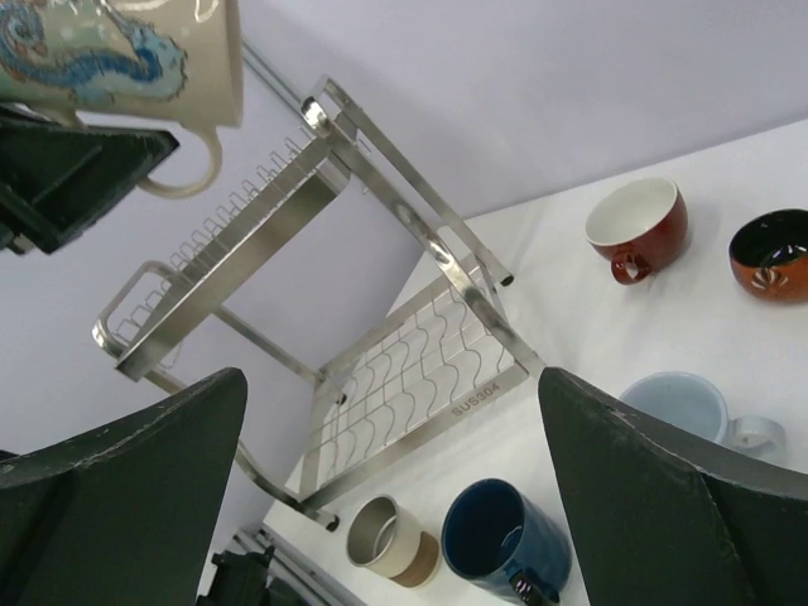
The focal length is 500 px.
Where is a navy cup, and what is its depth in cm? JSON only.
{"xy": [500, 543], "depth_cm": 48.8}
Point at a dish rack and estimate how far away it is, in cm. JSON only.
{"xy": [445, 354], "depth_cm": 71.0}
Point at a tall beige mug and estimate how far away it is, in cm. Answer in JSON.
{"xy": [160, 59], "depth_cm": 24.5}
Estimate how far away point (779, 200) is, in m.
0.536
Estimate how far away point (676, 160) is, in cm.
70.2
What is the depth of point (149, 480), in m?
0.091
